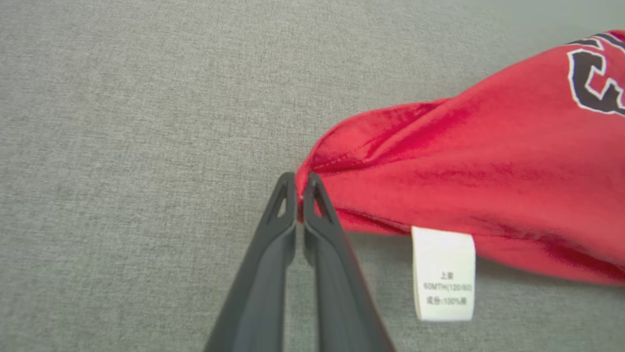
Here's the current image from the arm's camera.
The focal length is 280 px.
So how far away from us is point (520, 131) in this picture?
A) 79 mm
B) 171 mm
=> B)
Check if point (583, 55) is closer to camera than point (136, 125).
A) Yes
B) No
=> B)
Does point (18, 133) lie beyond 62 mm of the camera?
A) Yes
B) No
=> A)
